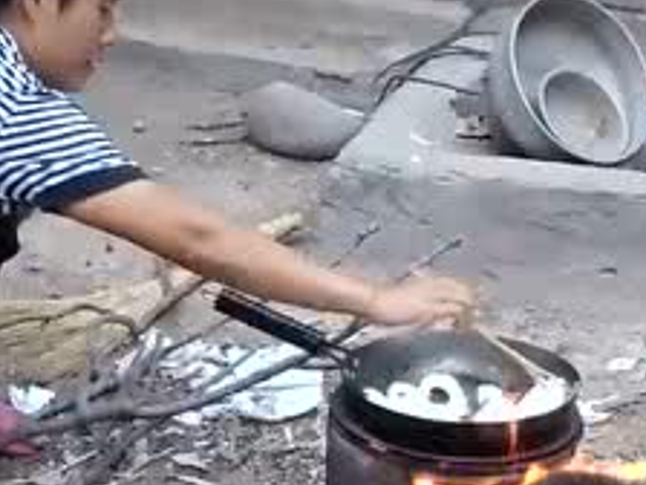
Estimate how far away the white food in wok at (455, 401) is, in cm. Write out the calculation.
Edges: (364, 396), (568, 398)
Actual size: about 36.6 cm
Size in pixels = sqrt((568 - 364)^2 + (398 - 396)^2) = 204 px
Focal length: about 2090 px
Depth = focal length * actual size / size in pixels = 2090 * 36.6 / 204 = 375.0 cm
